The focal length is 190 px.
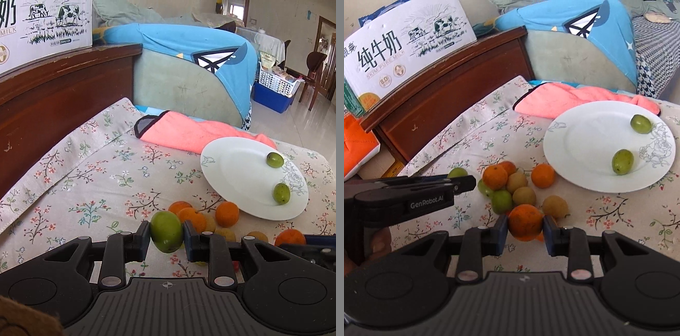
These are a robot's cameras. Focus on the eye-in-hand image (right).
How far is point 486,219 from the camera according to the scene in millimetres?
251

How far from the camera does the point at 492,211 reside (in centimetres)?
25.6

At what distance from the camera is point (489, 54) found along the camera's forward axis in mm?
437

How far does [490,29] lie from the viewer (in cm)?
54.2

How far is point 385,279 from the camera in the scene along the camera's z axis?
46 millimetres

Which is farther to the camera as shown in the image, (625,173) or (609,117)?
(609,117)

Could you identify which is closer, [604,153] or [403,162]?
[604,153]

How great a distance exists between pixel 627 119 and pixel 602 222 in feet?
0.637

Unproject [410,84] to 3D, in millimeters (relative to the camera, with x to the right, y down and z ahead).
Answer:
(-218, -176, 340)

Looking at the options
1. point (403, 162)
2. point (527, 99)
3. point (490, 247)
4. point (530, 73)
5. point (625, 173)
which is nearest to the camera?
point (490, 247)

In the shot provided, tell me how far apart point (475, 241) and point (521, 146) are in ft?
0.862

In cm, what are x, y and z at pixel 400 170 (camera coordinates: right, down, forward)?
(-36.0, 0.5, 54.8)

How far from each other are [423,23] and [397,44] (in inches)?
3.22

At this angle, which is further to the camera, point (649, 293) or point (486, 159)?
point (486, 159)

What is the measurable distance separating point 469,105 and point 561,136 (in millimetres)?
274

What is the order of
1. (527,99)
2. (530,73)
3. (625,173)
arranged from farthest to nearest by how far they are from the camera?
(530,73) > (527,99) > (625,173)

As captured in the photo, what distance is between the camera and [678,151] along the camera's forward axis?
0.673ft

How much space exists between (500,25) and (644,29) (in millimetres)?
810

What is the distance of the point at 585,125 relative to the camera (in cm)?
30.2

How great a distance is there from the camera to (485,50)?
16.23 inches

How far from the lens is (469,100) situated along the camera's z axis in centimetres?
45.8

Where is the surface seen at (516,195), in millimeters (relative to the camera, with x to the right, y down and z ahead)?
(5, 33, 235)

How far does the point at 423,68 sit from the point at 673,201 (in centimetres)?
54.7
